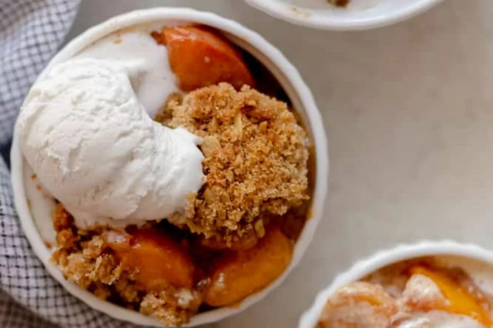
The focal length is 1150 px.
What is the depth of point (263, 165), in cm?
33.9
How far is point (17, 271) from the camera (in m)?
0.357
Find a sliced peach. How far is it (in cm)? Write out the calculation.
Location: (203, 58)
Edge pixels: (162, 33), (253, 83)
Span in pixels = sqrt((253 - 162)**2 + (83 - 33)**2) = 104 px
Physical span ~ 3.2 cm
Depth = focal length * physical span / span in pixels = 1150 * 3.2 / 104 = 35.4 cm
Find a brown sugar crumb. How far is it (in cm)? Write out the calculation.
Location: (243, 160)
Edge pixels: (231, 86), (253, 233)
Span in pixels = sqrt((253 - 231)**2 + (233 - 86)**2) = 149 px
Physical span ~ 4.4 cm
Depth = focal length * physical span / span in pixels = 1150 * 4.4 / 149 = 34.0 cm
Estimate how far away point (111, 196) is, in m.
0.334
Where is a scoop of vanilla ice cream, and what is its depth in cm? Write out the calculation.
Location: (105, 147)
Edge pixels: (31, 88), (182, 209)
Span in pixels = sqrt((182 - 31)**2 + (209 - 88)**2) = 193 px
Physical span ~ 5.6 cm
Depth = focal length * physical span / span in pixels = 1150 * 5.6 / 193 = 33.4 cm
